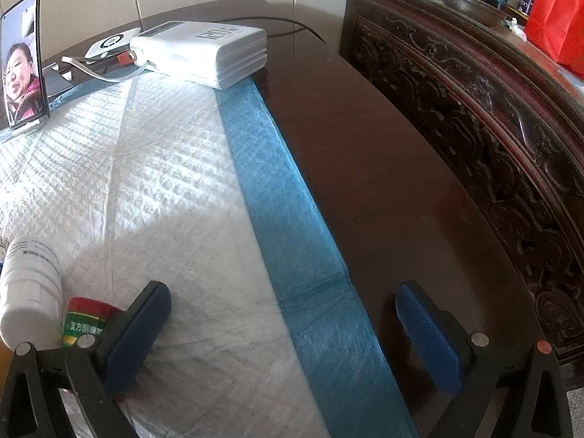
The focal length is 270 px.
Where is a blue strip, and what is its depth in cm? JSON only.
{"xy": [286, 241], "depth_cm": 12.5}
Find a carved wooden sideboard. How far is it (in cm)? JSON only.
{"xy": [504, 136], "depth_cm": 28.3}
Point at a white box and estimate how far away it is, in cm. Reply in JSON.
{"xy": [203, 53], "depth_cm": 17.3}
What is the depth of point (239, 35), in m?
0.182
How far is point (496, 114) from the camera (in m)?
0.286
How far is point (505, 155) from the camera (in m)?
0.290
